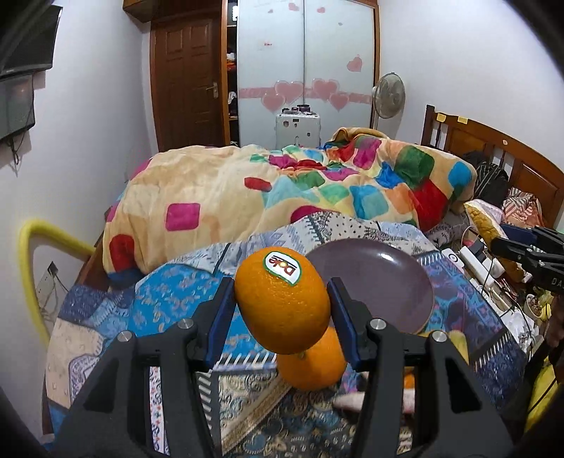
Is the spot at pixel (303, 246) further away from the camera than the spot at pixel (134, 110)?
No.

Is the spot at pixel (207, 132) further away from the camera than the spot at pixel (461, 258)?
Yes.

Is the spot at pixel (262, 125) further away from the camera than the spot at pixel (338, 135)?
Yes.

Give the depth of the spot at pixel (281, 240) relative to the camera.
45.4 centimetres.

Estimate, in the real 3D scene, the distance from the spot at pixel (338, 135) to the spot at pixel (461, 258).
85.0 centimetres.

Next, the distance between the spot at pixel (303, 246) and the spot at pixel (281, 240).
5.0 centimetres.

